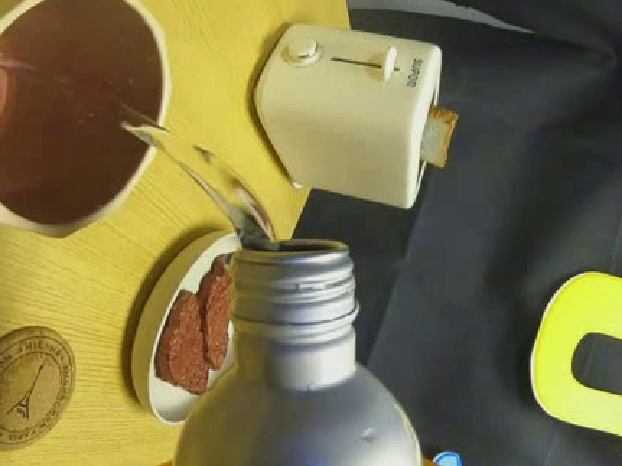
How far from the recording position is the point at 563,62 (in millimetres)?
839

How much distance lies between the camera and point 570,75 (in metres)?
0.830

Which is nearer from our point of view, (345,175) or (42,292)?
(42,292)

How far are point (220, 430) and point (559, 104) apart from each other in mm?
947

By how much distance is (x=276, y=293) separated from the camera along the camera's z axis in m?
0.094

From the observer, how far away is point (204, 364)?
440 millimetres

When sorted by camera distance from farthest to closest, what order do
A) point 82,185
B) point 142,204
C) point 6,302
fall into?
point 142,204 → point 6,302 → point 82,185

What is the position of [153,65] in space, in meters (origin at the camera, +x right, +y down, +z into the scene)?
(-0.050, -0.063, 0.139)

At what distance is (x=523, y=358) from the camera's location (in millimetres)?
676

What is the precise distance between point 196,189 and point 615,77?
0.934m

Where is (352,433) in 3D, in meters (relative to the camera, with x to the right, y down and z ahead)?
(0.009, 0.049, 0.093)

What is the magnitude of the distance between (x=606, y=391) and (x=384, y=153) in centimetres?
61.0

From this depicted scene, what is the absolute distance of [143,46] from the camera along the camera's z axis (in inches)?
5.29

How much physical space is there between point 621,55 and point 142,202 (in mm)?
981

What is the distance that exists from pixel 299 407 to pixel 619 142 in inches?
37.56

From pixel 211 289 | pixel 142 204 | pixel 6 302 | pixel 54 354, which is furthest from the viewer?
pixel 211 289

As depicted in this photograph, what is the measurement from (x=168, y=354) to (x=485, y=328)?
20.33 inches

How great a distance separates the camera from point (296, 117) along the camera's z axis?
1.384 feet

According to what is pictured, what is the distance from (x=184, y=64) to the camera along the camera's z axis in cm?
32.1

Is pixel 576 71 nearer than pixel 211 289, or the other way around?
pixel 211 289

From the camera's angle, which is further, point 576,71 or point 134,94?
point 576,71

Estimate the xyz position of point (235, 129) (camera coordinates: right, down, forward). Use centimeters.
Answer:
(-6.8, -11.1, 42.4)

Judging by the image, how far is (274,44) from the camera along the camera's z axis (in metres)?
0.435
